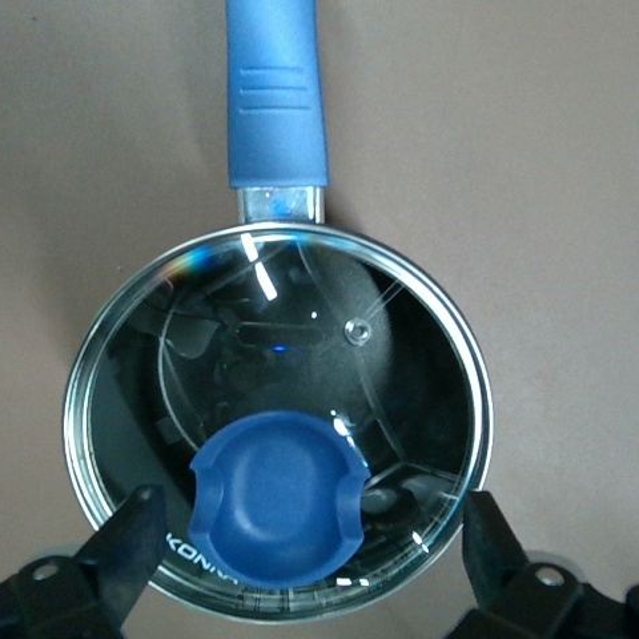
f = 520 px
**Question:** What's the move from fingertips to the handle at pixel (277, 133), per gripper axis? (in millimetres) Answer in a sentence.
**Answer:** The fingertips will meet the handle at pixel (277, 133) after a gripper-frame move of 15 mm to the left, 128 mm up and 30 mm forward.

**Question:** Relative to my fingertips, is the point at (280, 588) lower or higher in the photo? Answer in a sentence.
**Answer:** The point at (280, 588) is lower in the photo.

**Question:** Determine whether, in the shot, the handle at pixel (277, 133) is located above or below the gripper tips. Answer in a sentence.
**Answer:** The handle at pixel (277, 133) appears above the gripper tips in the shot.

